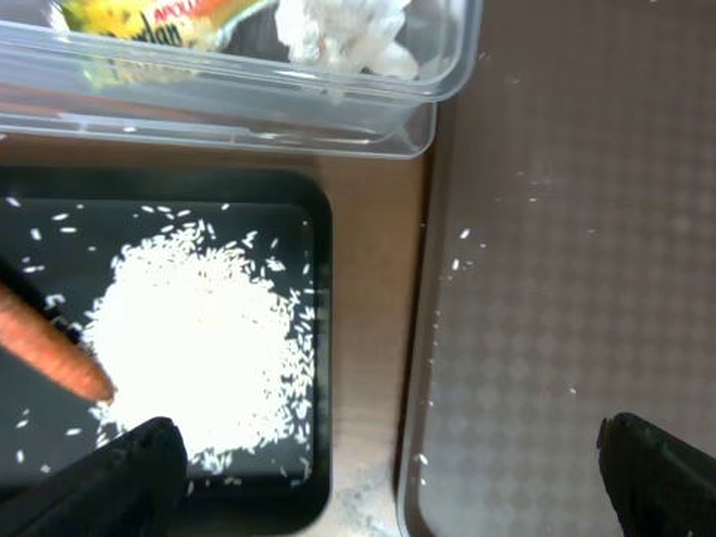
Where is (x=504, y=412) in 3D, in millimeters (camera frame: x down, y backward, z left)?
(89, -294, -91)

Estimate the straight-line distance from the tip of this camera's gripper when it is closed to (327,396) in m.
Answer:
0.193

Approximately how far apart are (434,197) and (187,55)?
160mm

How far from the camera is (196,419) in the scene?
0.915 feet

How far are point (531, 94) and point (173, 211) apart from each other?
235mm

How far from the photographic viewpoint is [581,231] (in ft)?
1.004

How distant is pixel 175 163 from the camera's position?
291 mm

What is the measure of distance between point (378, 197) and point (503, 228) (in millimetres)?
82

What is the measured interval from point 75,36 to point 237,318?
154 millimetres

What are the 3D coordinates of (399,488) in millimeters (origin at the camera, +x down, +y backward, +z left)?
(131, -285, -25)

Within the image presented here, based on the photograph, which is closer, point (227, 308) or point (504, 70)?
point (227, 308)

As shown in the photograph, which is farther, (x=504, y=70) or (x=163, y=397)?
(x=504, y=70)

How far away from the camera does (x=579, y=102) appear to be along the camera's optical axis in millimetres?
312

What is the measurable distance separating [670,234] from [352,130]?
22.2cm

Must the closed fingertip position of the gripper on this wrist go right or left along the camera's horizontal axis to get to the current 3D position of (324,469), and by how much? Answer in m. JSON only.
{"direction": "left", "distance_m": 0.024}

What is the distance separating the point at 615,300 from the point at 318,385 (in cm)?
19.7

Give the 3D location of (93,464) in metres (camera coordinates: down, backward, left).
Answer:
(0.028, -0.072, 0.038)

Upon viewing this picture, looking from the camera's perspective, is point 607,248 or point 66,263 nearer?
point 66,263

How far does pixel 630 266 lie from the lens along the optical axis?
307 mm

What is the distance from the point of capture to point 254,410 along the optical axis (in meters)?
0.282

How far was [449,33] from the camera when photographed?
0.212m

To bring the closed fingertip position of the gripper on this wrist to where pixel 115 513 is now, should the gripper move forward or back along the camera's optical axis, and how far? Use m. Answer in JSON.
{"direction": "back", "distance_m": 0.017}

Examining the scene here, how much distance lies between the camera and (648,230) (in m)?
0.309

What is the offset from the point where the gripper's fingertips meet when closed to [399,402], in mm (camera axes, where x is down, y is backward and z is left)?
(47, -197, -20)

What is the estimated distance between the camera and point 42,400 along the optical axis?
0.276 meters
